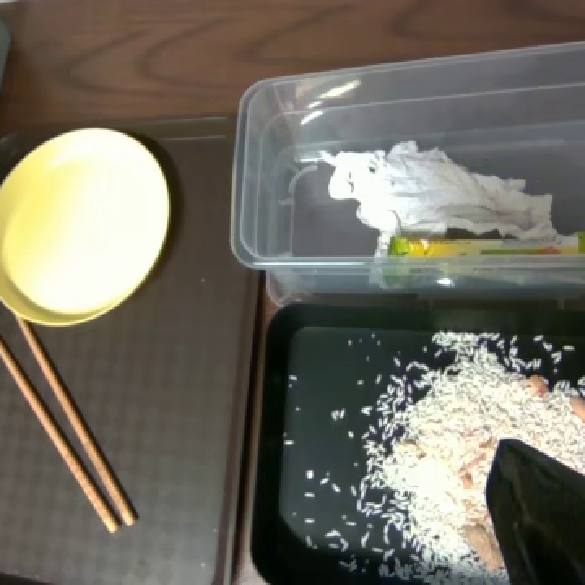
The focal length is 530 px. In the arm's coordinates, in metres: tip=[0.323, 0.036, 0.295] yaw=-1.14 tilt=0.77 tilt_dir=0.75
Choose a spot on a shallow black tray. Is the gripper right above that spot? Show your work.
Shallow black tray: at (314, 371)
Spot straight below the gripper: (346, 460)
Error right in the picture ≈ -0.020 m
Error up in the picture ≈ 0.063 m
Picture right, in the arm's axes = (cos(yaw), sin(yaw)) = (cos(-1.14), sin(-1.14)) = (0.418, -0.909)
Picture up, in the arm's axes = (-sin(yaw), cos(yaw)) = (0.909, 0.418)
Move = error right · picture right + error up · picture up = -0.020 · (0.418, -0.909) + 0.063 · (0.909, 0.418) = (0.049, 0.045) m
New position = tip + move = (0.323, 0.036) + (0.049, 0.045) = (0.372, 0.081) m
Length of the move = √(0.049² + 0.045²) = 0.067 m
Lined up (within 0.02 m)? 0.067 ≥ 0.02, so no
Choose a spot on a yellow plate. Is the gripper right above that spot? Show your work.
Yellow plate: at (75, 228)
Spot straight below the gripper: (346, 460)
Error right in the picture ≈ -0.231 m
Error up in the picture ≈ 0.200 m
Picture right, in the arm's axes = (cos(yaw), sin(yaw)) = (cos(-1.14), sin(-1.14)) = (0.418, -0.909)
Picture up, in the arm's axes = (-sin(yaw), cos(yaw)) = (0.909, 0.418)
Move = error right · picture right + error up · picture up = -0.231 · (0.418, -0.909) + 0.200 · (0.909, 0.418) = (0.085, 0.294) m
New position = tip + move = (0.323, 0.036) + (0.085, 0.294) = (0.408, 0.330) m
Length of the move = √(0.085² + 0.294²) = 0.306 m
Lined up (within 0.02 m)? 0.306 ≥ 0.02, so no
